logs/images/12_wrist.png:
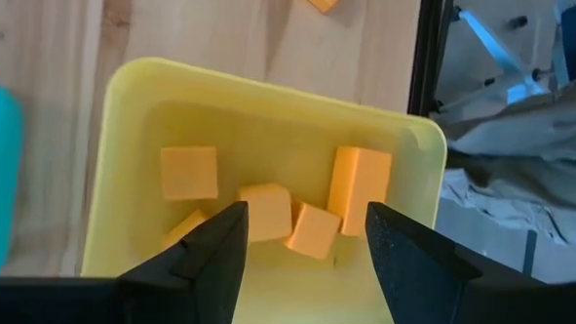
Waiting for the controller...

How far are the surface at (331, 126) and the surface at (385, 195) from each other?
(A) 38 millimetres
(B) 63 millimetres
B
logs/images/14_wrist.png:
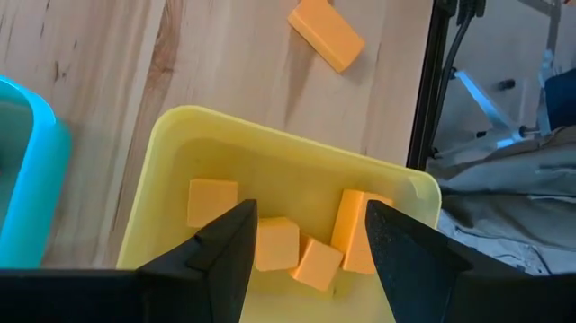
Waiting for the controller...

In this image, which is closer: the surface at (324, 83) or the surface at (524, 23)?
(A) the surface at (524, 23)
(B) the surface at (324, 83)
B
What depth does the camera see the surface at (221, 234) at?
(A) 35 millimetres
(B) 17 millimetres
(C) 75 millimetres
C
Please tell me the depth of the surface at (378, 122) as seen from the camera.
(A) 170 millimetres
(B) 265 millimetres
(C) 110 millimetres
B
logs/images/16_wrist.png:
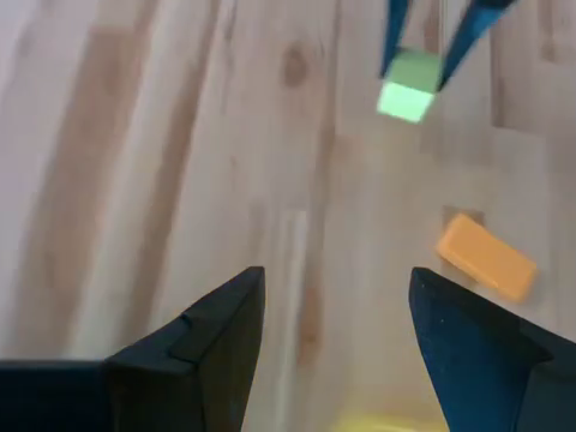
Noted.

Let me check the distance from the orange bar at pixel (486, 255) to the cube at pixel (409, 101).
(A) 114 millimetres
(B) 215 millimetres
A
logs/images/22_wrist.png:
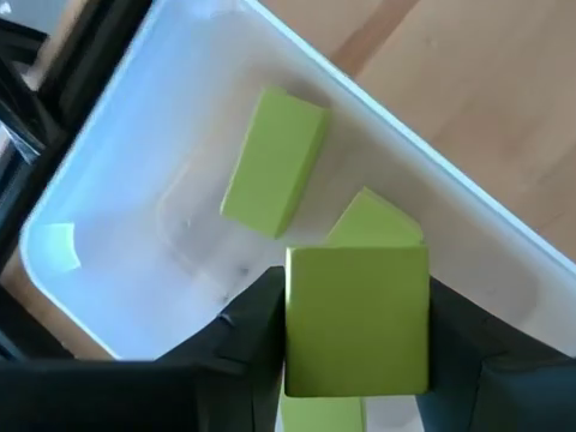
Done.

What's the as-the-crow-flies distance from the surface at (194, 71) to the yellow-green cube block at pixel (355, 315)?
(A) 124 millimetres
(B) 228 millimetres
A
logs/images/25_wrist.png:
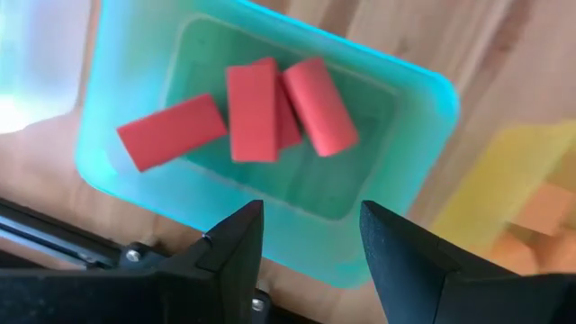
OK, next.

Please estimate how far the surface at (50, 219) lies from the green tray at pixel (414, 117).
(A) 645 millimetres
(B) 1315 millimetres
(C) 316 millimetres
C
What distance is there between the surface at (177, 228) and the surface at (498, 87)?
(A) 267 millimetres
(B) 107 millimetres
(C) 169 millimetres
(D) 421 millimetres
A
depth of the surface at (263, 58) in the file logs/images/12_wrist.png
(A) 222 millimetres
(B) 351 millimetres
A
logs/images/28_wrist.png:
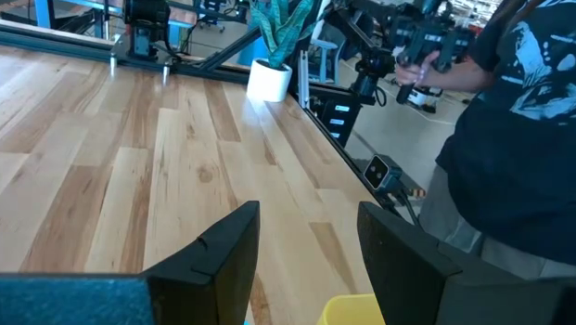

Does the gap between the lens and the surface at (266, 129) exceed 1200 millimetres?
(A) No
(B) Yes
A
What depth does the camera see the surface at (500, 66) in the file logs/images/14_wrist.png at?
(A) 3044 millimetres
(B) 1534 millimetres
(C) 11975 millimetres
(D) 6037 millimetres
B
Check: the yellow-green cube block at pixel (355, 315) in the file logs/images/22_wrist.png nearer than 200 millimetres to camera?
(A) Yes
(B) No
A
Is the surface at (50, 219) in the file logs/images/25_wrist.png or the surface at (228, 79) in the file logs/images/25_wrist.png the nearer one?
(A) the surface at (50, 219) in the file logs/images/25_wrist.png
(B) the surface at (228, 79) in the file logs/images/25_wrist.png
B
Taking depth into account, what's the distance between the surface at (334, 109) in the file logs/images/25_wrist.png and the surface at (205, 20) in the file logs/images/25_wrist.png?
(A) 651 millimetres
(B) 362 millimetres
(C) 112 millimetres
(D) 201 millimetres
C
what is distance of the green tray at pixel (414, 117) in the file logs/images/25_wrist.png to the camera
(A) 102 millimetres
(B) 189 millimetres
B
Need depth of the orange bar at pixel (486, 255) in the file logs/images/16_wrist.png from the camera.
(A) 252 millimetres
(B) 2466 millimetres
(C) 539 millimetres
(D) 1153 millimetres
A
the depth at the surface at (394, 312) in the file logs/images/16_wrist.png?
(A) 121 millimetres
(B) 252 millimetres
B
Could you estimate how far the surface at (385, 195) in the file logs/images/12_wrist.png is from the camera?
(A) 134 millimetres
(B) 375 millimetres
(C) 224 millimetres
C
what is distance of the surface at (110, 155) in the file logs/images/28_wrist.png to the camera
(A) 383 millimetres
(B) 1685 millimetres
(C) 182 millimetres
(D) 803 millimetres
A
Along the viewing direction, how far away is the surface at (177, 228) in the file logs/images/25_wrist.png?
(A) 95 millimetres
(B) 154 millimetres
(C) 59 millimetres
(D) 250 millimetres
D
